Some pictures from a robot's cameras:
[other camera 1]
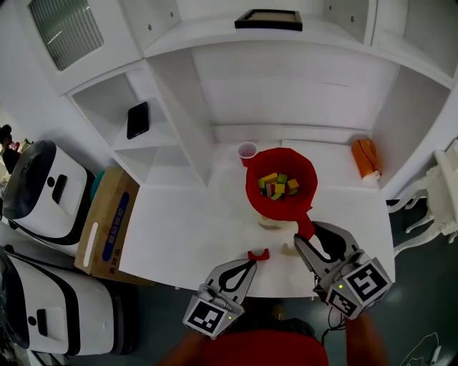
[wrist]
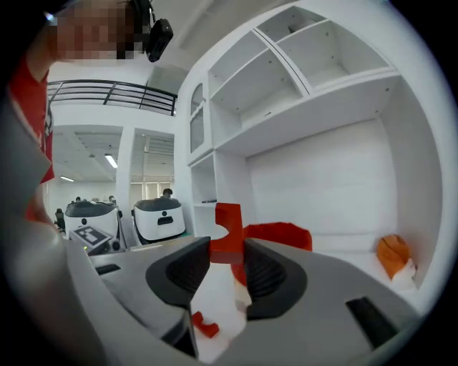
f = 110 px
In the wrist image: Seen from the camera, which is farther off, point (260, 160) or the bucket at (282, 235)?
point (260, 160)
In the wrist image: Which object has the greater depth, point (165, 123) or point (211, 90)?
point (165, 123)
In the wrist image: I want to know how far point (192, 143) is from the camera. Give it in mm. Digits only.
600
